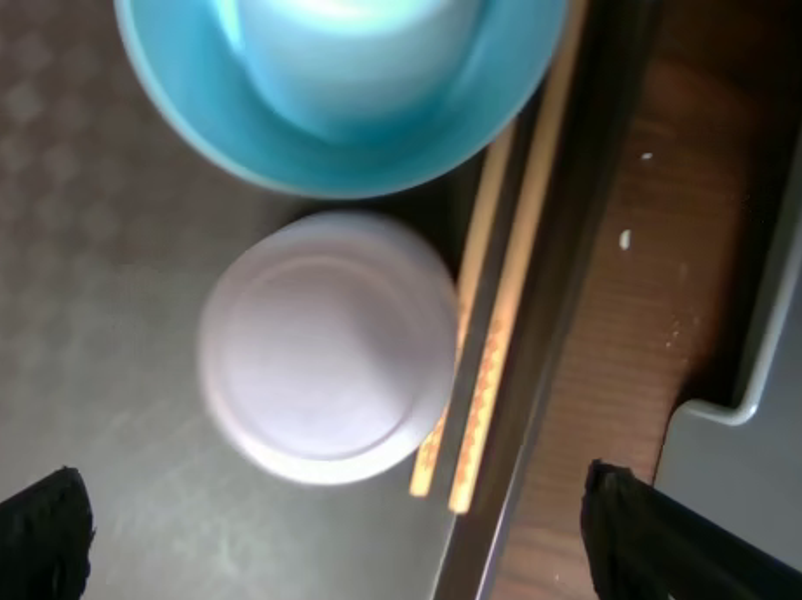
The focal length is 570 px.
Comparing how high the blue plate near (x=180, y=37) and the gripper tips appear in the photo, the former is higher.
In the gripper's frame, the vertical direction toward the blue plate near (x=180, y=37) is up.
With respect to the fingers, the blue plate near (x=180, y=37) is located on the left.
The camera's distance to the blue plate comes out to 16.9 centimetres.
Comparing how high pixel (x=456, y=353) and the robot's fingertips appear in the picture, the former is higher.
